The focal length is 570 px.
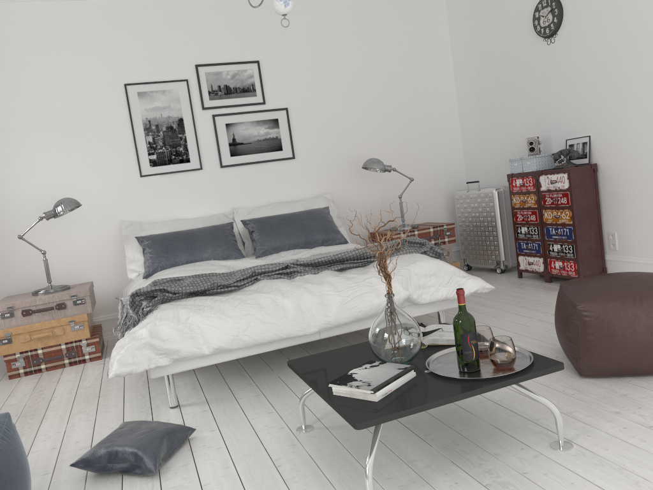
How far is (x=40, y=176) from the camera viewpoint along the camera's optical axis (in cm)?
473

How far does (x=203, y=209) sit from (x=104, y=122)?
1.12 m

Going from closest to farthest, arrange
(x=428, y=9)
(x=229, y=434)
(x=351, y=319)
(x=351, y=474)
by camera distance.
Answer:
(x=351, y=474)
(x=229, y=434)
(x=351, y=319)
(x=428, y=9)

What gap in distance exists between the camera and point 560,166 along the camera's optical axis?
14.5 ft

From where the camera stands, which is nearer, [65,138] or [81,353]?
[81,353]

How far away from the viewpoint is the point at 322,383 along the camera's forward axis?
7.06 ft

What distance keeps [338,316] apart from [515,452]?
1.28 m

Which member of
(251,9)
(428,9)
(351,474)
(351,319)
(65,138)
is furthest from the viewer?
(428,9)

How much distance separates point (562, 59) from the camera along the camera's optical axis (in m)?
4.54

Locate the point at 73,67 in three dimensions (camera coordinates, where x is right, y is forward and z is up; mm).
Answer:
(-2133, 4770, 1493)

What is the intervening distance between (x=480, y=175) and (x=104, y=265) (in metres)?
3.74

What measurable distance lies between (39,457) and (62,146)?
2950mm

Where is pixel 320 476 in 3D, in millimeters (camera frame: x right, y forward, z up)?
(-22, 2090, -854)

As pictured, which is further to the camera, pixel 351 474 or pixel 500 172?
pixel 500 172

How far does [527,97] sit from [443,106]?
1119mm

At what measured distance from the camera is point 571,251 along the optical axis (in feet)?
14.5

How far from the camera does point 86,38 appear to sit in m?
4.79

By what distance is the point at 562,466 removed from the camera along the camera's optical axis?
1.93 m

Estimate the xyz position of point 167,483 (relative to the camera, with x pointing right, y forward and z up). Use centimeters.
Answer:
(-62, 220, -93)

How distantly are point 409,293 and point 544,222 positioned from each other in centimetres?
197

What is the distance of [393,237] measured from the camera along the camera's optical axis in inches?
199

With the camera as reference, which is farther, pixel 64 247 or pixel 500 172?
pixel 500 172

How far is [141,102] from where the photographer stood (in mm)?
4954
